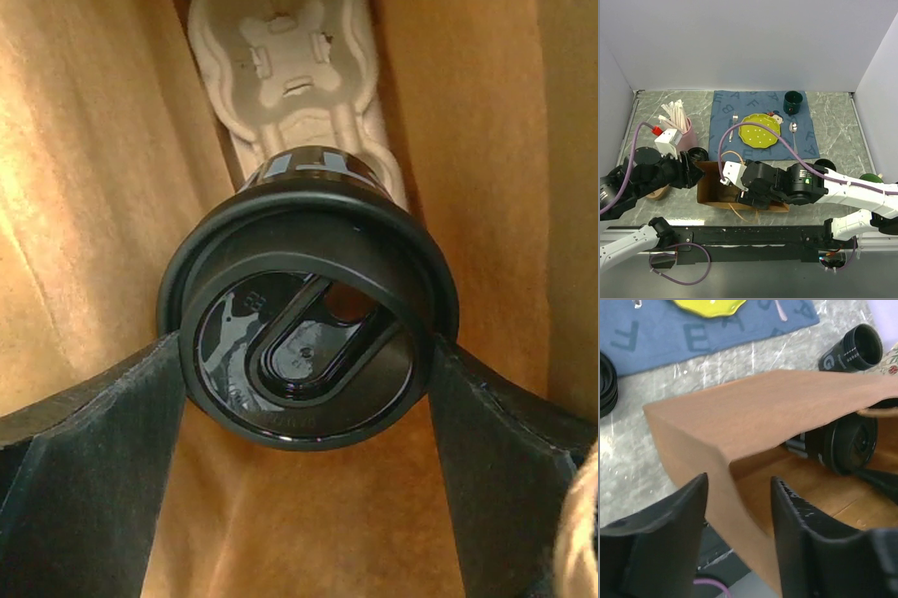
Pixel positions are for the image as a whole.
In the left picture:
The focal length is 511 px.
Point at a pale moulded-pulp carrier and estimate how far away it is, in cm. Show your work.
Location: (290, 66)
Endpoints: (214, 110), (376, 77)
Span in pixels = sqrt((376 - 214)^2 + (110 - 77)^2) = 165 px
Actual span ≈ 8.6 cm
Distance from the camera = focal length * actual span / span in pixels = 511 * 8.6 / 165 = 26.6 cm
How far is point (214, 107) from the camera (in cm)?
26.9
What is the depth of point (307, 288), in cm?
13.0
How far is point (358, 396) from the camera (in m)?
0.147
